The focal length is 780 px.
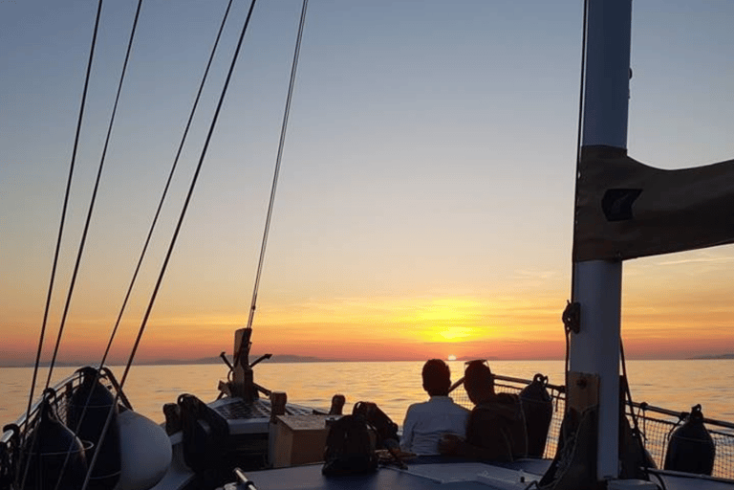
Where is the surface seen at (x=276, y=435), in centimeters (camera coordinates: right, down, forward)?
(-108, 228, 932)

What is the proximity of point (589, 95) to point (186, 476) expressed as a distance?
6.93 m

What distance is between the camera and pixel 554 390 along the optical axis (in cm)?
1004

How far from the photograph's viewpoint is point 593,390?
14.1ft

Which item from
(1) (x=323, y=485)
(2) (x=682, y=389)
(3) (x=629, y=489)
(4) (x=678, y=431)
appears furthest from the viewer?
(2) (x=682, y=389)

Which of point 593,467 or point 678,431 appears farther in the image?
point 678,431

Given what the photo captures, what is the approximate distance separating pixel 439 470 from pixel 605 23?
11.7 ft

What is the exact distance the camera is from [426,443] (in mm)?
6902

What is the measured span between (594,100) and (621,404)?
1.75 m

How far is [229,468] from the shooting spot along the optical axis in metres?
9.75

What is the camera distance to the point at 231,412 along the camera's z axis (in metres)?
11.2

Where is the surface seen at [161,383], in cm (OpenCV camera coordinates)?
(-1590, 1066, 6028)

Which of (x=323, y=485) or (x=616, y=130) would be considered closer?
(x=616, y=130)

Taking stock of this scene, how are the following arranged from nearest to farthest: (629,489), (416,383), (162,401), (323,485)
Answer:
(629,489)
(323,485)
(162,401)
(416,383)

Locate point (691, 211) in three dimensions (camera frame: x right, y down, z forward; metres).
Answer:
(1.65, -0.17, 3.96)

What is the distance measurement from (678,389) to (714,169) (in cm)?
4599

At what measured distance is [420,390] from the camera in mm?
45438

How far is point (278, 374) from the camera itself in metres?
76.6

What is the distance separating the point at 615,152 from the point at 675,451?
462cm

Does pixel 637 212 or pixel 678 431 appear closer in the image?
pixel 637 212

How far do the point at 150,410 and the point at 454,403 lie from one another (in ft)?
93.2

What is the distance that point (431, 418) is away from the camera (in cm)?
691

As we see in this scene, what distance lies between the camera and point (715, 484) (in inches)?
224
